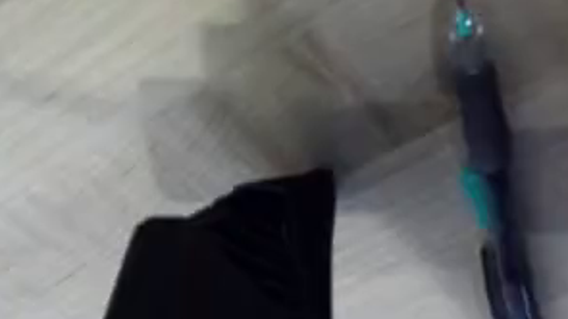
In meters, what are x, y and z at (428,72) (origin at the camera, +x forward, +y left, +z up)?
(0.182, -0.038, 0.023)

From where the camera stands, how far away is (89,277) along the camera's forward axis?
9.12 inches

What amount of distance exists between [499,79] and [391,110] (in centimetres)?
3.0

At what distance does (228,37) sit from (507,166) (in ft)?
0.285

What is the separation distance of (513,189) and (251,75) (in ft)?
0.286

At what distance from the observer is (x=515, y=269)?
0.729 ft

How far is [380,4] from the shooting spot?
170 mm

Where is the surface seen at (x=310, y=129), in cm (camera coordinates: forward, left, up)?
(19.4, -0.8, 0.8)

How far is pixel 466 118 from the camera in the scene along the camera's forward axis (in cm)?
18.4

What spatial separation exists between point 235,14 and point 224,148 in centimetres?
4.2

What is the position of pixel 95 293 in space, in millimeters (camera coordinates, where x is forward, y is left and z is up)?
(236, 61, -44)

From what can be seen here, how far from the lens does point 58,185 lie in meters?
0.207

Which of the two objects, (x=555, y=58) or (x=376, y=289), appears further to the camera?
(x=376, y=289)

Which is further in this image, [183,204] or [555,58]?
[183,204]

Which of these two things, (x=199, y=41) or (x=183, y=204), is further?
(x=183, y=204)

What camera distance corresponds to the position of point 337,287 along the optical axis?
0.235 metres

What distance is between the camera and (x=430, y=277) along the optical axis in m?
0.233

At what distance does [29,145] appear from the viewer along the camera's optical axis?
0.198m

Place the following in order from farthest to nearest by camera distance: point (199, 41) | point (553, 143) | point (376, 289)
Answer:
point (376, 289) > point (553, 143) > point (199, 41)

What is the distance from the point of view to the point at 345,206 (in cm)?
21.3

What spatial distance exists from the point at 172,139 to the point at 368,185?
59mm

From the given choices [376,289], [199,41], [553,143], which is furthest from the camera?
[376,289]

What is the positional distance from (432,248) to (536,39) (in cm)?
7.9
